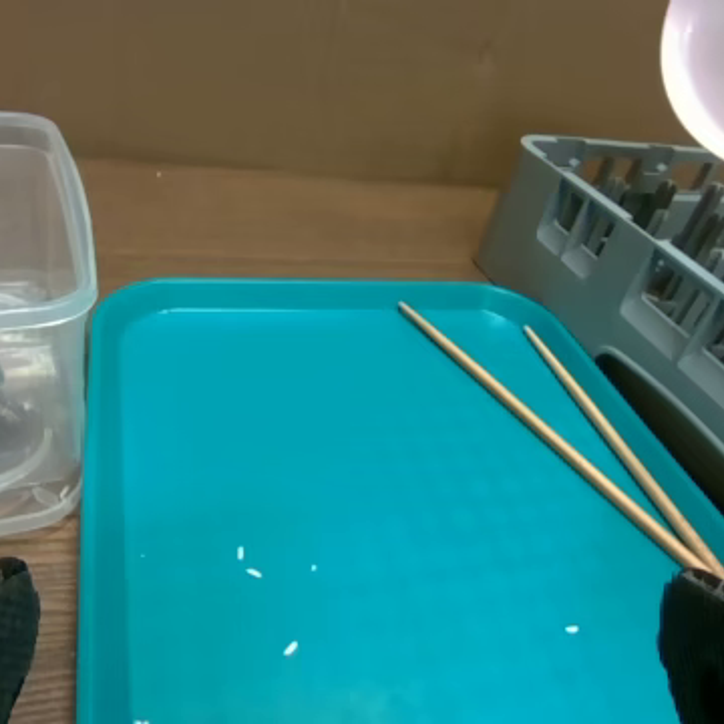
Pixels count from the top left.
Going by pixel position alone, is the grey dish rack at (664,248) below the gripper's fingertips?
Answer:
No.
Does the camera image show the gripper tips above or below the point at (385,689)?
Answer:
In the camera image, the gripper tips are above the point at (385,689).
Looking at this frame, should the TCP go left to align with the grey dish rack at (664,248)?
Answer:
No.
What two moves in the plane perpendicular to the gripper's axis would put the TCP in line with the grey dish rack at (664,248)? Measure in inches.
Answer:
To center the grey dish rack at (664,248) on the tool axis, the gripper moves 7.0 in right and 1.2 in down.
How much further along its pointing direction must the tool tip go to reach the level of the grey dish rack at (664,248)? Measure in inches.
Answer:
Counting only the direction the gripper points, the grey dish rack at (664,248) is ahead of the jaw tips by 11.4 in.
